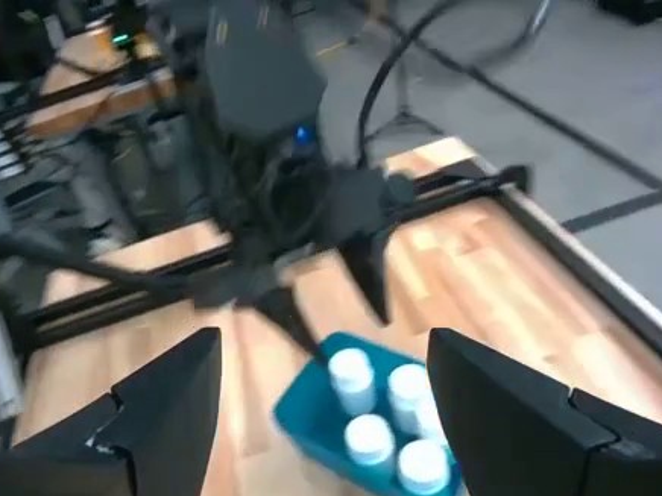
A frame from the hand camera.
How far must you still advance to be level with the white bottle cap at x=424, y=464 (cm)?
22.9 cm along the approach axis.

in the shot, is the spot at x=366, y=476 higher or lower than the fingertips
In the shot, the spot at x=366, y=476 appears lower than the fingertips.

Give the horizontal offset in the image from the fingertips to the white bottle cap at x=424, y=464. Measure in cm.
Maybe 10.1 cm to the right.

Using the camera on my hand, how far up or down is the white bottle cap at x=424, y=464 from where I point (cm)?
It's 23.8 cm down.

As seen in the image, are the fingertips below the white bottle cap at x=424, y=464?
No.

